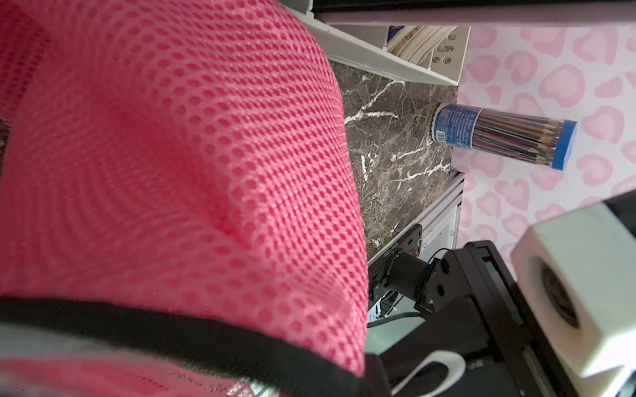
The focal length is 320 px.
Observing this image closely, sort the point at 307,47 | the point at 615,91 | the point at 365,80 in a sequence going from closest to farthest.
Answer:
the point at 307,47
the point at 365,80
the point at 615,91

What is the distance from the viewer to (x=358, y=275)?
0.102 meters

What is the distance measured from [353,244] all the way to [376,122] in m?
0.332

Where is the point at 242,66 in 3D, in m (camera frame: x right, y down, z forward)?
(-0.022, -0.038, 0.100)

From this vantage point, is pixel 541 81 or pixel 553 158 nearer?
pixel 553 158

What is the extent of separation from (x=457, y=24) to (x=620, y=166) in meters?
0.607

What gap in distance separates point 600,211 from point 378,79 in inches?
13.50

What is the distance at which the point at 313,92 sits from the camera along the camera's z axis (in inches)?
4.49

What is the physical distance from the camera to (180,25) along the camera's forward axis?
96 mm

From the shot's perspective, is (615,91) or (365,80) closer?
(365,80)

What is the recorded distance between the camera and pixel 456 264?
157 mm

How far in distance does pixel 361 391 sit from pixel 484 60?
0.704 m

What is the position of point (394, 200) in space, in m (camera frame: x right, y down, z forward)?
(0.126, 0.004, 0.505)

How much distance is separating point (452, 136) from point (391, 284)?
0.836 ft

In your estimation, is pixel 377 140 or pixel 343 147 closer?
pixel 343 147

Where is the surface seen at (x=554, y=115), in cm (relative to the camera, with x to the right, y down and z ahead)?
(45.4, -14.9, 55.6)

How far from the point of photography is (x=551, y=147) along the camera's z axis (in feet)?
1.348

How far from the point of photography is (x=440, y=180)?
0.626 metres

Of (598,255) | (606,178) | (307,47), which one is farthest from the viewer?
(606,178)

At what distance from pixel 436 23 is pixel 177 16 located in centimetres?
11.3

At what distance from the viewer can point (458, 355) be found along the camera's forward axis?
0.427ft

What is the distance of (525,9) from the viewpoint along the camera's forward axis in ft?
0.377

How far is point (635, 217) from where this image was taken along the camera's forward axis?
7.5cm
